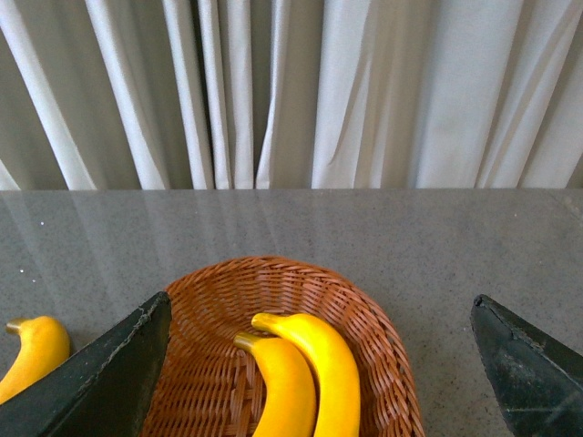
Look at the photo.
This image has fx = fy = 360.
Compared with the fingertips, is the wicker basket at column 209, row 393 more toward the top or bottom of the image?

bottom

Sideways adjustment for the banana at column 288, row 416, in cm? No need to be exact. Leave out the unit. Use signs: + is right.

-1

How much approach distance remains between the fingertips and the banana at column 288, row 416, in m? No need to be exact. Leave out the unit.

0.07

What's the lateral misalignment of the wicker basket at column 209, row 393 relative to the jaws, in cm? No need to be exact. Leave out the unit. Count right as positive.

-8

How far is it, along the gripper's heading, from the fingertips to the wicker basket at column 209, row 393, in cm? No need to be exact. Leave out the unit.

12

